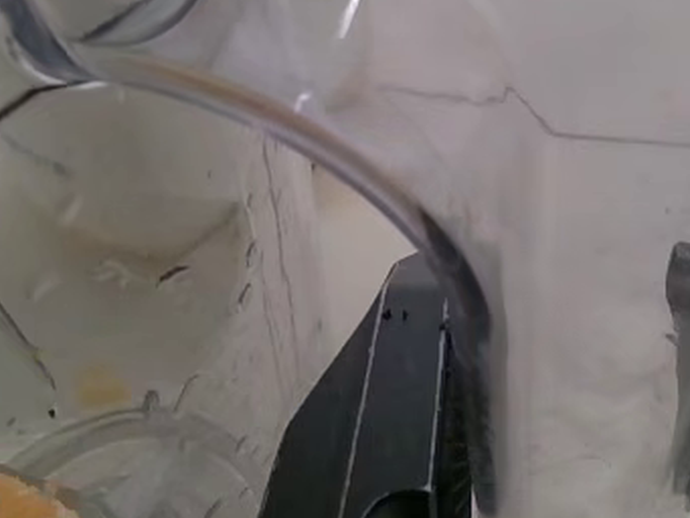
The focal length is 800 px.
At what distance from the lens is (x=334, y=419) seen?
0.216 ft

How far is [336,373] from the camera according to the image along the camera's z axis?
0.069m

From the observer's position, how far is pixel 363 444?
0.210ft

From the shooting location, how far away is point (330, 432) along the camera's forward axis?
0.065 m

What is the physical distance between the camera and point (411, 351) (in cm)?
7.1
